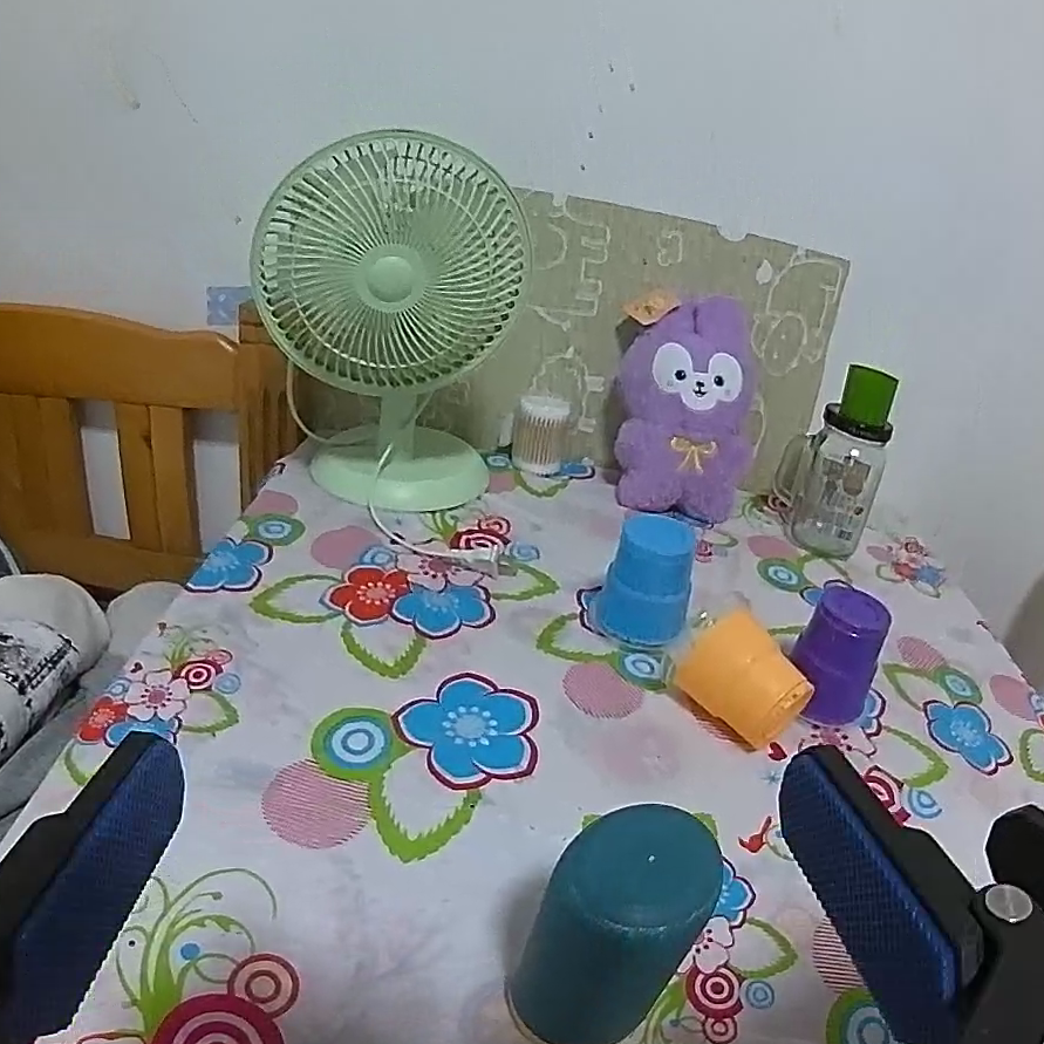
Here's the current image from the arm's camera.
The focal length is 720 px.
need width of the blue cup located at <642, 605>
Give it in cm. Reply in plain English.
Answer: Measured across, the blue cup located at <642, 605> comes to 5.9 cm.
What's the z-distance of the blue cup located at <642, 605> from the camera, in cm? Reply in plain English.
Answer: The distance between the lens and the blue cup located at <642, 605> is 48.0 cm.
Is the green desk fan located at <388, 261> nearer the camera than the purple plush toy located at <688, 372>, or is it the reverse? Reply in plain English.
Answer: Of the purple plush toy located at <688, 372> and the green desk fan located at <388, 261>, the one nearer the lens is the green desk fan.
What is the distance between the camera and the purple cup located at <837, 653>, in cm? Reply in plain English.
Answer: The purple cup located at <837, 653> appears at a camera distance of 41.8 cm.
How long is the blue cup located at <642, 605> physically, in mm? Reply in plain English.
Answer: The longest measurement of the blue cup located at <642, 605> is around 92 mm.
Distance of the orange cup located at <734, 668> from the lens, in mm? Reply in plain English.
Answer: In this image, the depth of the orange cup located at <734, 668> is roughly 408 mm.
